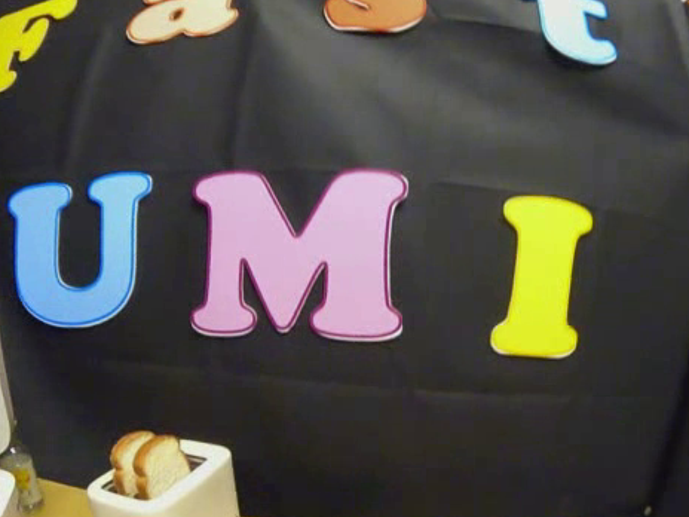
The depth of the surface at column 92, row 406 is 77.8 centimeters.
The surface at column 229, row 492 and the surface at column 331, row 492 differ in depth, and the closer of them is the surface at column 229, row 492.
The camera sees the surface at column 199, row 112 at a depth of 82.6 centimeters.
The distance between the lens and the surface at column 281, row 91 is 83.0 centimeters.
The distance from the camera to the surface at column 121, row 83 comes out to 82.1 centimeters.
